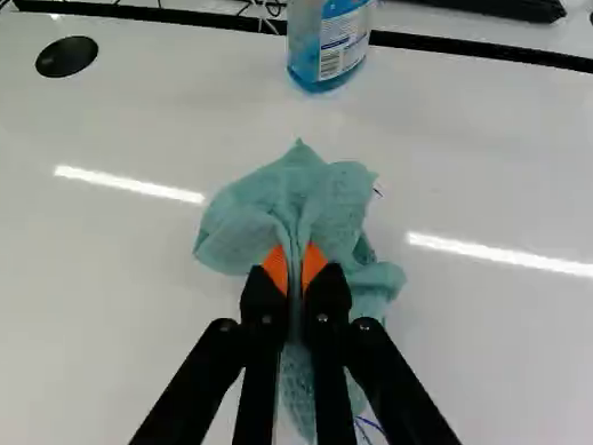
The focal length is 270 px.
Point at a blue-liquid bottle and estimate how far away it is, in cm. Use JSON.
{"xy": [334, 21], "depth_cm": 28.2}
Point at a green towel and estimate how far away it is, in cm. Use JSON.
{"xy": [317, 193], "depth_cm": 15.6}
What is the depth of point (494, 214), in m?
0.289
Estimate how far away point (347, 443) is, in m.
0.080
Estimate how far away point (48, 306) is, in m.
0.247
